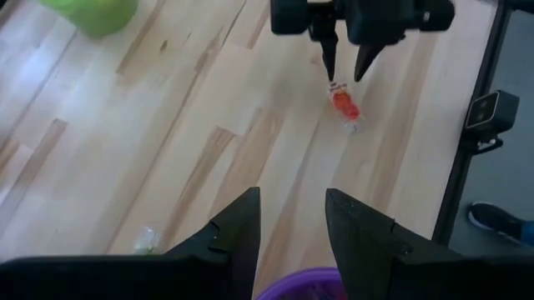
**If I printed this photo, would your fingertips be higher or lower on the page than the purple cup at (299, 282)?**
higher

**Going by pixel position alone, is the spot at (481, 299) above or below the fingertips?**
below

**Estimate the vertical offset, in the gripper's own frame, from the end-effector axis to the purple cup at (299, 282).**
down by 108mm

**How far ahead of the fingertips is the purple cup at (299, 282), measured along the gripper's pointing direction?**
approximately 63mm

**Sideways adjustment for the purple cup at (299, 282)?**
right by 12mm

